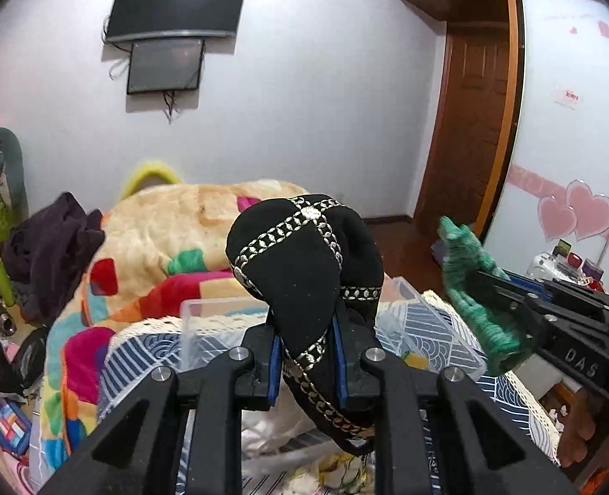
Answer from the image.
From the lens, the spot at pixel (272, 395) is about 2.7 inches away.
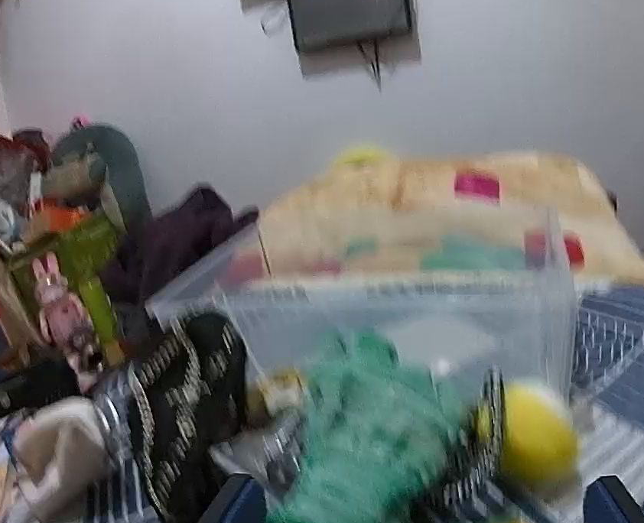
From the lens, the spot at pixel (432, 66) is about 59.2 inches away.
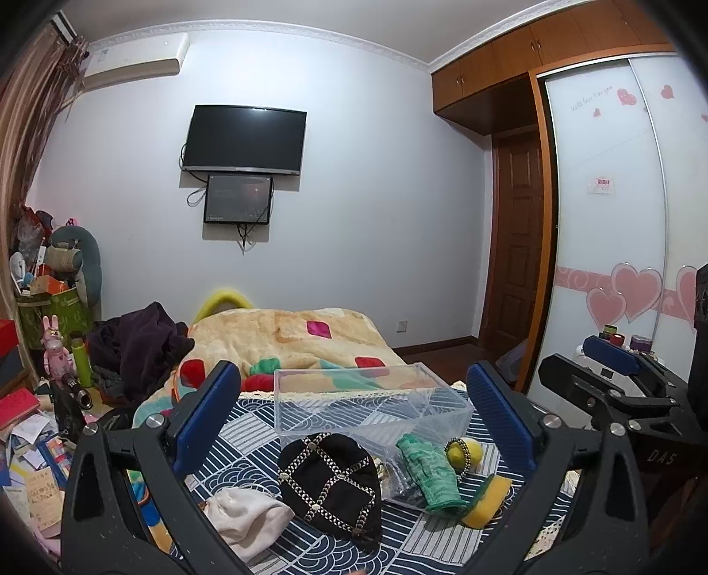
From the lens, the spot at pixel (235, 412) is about 14.7 inches away.
